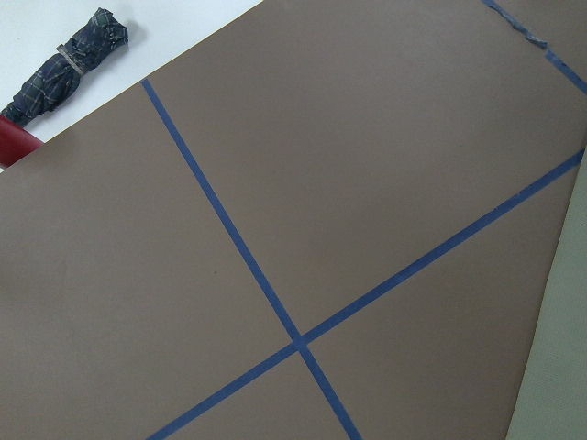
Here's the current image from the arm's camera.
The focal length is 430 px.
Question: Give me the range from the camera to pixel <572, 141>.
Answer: Around 43.9 centimetres.

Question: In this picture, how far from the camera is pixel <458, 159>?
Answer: Estimated at 45.6 centimetres.

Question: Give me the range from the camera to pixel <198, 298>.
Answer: 46.2 centimetres.

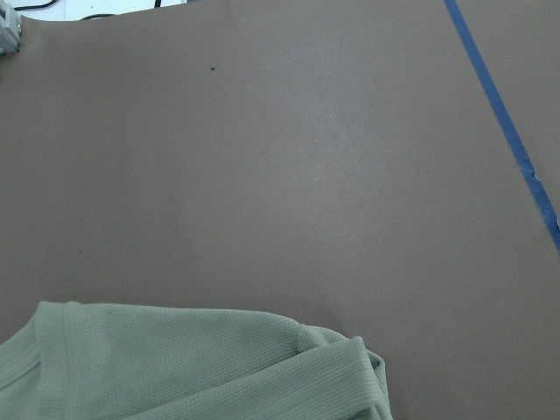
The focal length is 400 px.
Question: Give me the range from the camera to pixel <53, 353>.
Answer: Around 25.5 centimetres.

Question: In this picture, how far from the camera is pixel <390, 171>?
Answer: Estimated at 29.9 centimetres.

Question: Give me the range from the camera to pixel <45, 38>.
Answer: 35.2 centimetres.

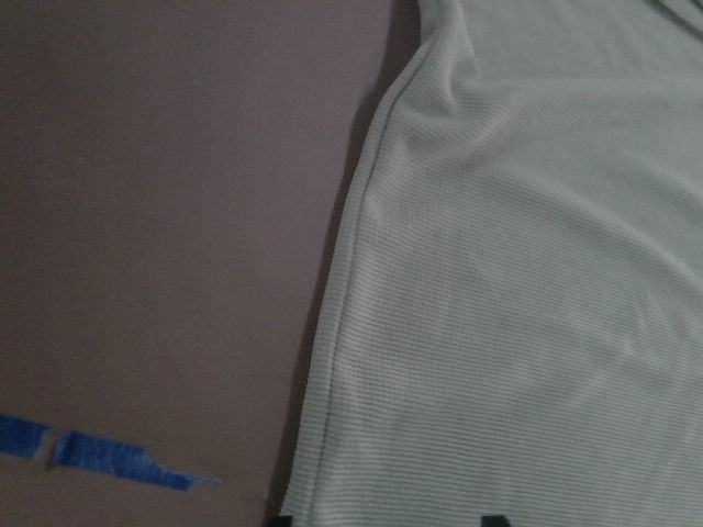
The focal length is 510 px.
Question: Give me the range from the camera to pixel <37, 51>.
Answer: Around 16.7 centimetres.

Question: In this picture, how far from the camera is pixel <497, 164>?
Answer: Estimated at 23.7 centimetres.

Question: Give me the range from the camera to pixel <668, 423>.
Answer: 25.7 centimetres.

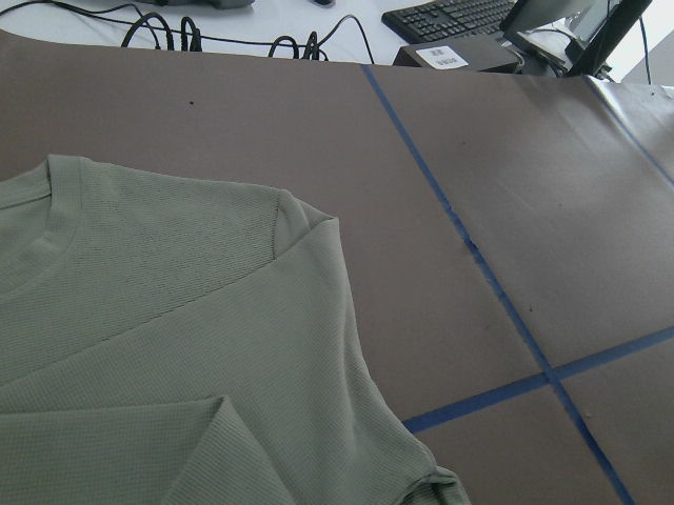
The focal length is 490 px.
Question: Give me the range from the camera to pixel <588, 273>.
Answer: Around 48.6 centimetres.

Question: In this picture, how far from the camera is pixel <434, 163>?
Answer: Estimated at 51.2 centimetres.

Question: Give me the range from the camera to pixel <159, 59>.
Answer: 46.7 centimetres.

